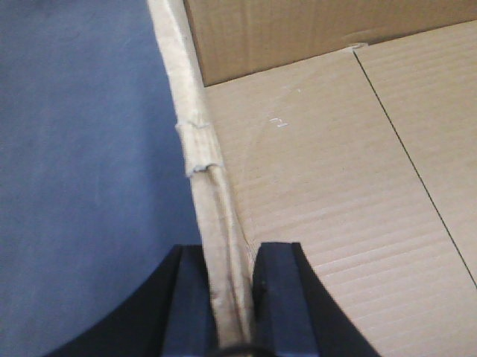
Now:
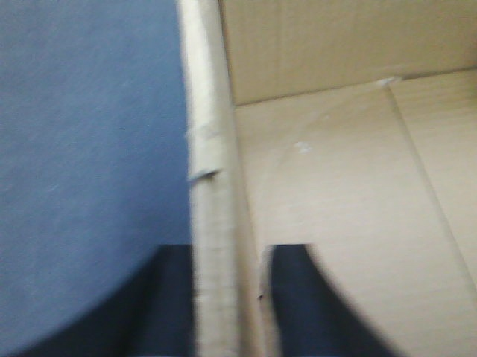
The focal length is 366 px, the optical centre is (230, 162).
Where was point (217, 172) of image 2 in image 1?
moved
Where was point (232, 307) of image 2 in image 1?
moved
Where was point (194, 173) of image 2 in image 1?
moved
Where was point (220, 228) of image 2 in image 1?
moved
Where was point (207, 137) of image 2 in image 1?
moved
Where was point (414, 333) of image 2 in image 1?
[343, 233]
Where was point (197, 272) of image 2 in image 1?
moved
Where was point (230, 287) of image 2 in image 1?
moved
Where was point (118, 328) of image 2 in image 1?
on the gripper
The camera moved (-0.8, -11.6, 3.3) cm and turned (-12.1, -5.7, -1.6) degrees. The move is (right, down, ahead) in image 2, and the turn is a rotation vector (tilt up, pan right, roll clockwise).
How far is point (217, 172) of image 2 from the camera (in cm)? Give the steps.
Same point in image 1: it moved, so can't triangulate
Estimated depth ≈ 9.7 cm
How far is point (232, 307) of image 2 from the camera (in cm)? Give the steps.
Same point in image 1: it moved, so can't triangulate
Estimated depth ≈ 8.2 cm
